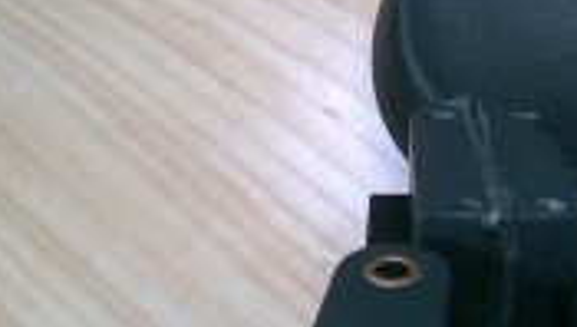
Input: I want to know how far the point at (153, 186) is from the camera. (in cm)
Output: 16
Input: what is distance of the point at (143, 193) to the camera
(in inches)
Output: 6
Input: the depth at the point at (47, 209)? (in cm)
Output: 17
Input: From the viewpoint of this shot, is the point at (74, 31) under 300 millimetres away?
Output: yes
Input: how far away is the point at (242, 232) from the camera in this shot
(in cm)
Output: 14
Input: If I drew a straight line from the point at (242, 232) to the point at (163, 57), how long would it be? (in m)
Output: 0.05
